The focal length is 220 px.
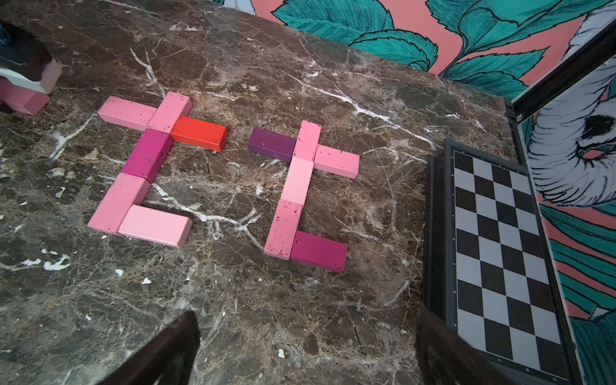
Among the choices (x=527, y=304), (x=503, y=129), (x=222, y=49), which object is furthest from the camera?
(x=503, y=129)

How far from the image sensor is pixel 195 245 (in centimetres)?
23.5

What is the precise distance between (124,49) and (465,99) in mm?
580

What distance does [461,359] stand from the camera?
68 millimetres

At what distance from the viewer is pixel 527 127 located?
457mm

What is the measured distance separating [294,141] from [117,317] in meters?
0.25

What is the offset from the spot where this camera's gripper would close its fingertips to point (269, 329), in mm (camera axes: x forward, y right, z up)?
(120, -36, -72)

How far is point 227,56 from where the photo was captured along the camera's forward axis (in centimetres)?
35.4

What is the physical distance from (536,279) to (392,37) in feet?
1.40

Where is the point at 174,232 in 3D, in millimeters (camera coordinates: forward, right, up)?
(224, -136, -33)

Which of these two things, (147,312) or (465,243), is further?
(465,243)

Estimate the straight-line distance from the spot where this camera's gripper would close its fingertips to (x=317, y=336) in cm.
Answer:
14.9

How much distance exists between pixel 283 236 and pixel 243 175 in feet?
0.31

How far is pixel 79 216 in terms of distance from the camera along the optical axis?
0.23 metres

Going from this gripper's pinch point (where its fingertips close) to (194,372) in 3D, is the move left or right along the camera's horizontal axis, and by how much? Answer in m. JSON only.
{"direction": "left", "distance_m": 0.100}

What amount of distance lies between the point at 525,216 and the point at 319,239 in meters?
0.27

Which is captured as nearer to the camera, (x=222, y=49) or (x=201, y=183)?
(x=201, y=183)

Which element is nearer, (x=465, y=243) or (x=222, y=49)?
(x=465, y=243)

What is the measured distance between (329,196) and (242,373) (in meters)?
0.20

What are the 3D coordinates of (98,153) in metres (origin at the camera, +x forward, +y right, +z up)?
(0.257, -0.247, 0.049)

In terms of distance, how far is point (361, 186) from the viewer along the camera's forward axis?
0.974ft

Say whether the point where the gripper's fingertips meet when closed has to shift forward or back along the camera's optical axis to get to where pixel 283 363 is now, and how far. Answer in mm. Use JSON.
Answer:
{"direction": "forward", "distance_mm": 111}

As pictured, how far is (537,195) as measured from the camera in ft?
1.32

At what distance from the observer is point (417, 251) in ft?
0.90

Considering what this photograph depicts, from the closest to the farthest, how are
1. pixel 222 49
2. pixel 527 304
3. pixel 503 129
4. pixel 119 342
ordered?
pixel 119 342
pixel 527 304
pixel 222 49
pixel 503 129

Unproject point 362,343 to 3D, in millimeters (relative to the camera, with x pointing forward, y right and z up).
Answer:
(224, 60, -141)

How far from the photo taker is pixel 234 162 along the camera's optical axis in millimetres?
281
